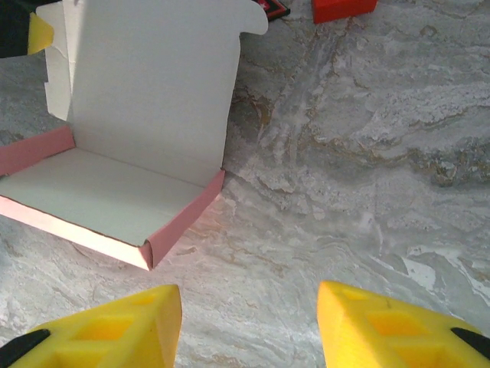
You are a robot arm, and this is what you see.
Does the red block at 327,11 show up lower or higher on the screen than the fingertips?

In the picture, the red block at 327,11 appears higher than the fingertips.

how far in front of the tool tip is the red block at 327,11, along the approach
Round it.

About 11 in.

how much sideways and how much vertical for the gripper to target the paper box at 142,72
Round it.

Shift 4 in left and 2 in up.

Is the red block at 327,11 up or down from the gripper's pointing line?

Move the gripper up.

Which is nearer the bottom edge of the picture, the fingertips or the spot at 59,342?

The spot at 59,342 is nearer the bottom of the picture than the fingertips.

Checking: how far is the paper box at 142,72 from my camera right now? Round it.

Somewhere near 12 in.

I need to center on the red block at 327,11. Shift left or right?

Looks like right.

